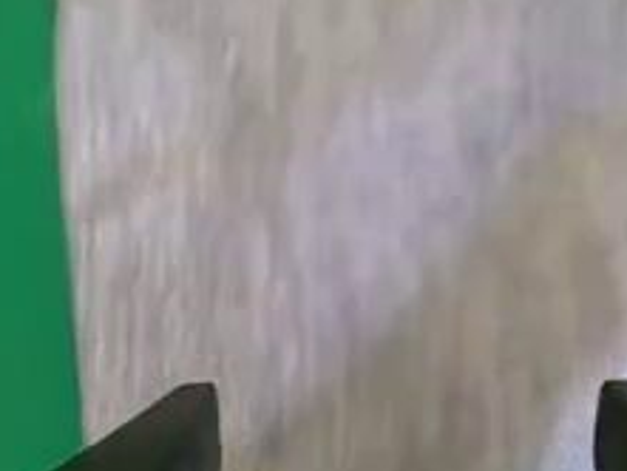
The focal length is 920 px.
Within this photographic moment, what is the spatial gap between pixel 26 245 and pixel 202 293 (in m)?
0.033

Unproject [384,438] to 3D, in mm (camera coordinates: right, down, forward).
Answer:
(12, 33, 148)

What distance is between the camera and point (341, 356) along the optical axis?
15.2 centimetres

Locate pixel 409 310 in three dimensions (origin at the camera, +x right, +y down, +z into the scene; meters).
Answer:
(0.016, 0.013, 0.153)

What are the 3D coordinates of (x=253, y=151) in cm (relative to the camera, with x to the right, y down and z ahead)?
(-1.0, -1.5, 16.3)

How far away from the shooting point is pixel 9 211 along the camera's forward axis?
164 mm

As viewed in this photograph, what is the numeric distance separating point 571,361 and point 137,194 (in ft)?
0.259

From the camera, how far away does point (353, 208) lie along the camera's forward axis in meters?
0.158

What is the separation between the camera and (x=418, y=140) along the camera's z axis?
0.527ft

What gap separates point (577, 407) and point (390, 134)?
0.056 meters

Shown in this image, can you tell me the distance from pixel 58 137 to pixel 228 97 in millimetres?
31

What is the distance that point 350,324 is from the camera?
0.153 meters

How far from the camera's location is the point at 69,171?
16.5 centimetres

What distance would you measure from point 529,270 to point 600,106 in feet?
0.106

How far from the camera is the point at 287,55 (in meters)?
0.167

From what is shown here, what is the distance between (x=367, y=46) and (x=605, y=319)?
0.063m

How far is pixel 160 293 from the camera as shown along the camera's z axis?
0.516 feet

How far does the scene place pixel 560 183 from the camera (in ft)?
0.514
